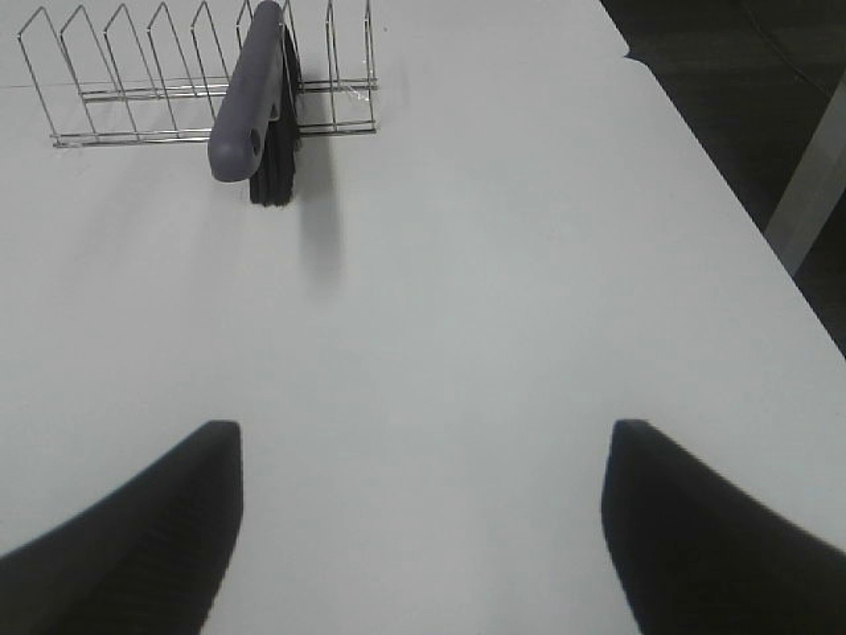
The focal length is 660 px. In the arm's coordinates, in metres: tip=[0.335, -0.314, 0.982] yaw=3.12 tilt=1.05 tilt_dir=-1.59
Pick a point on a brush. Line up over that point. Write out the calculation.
Brush: at (251, 99)
Going straight down, the gripper lands: below the image
Offset right in the image ≈ -0.107 m
Offset up in the image ≈ 0.327 m
Image right, in the arm's axes = (cos(yaw), sin(yaw)) = (cos(3.12), sin(3.12)) = (-1.000, 0.022)
Image up, in the arm's axes = (-sin(yaw), cos(yaw)) = (-0.022, -1.000)
Move = offset right × image right + offset up × image up = -0.107 × (-1.000, 0.022) + 0.327 × (-0.022, -1.000) = (0.100, -0.329) m
New position = tip + move = (0.335, -0.314) + (0.100, -0.329) = (0.435, -0.643) m
Distance to move = √(0.100² + (-0.329)²) = 0.344 m
Lined up before moving (within 0.02 m)? 0.344 ≥ 0.02, so no
